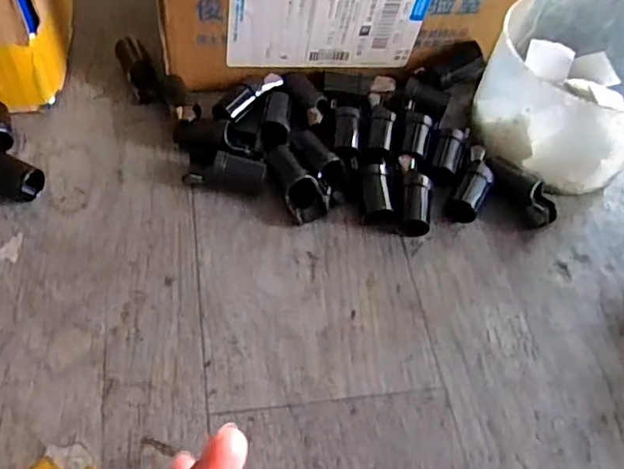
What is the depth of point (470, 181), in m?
0.37
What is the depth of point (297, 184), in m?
0.36
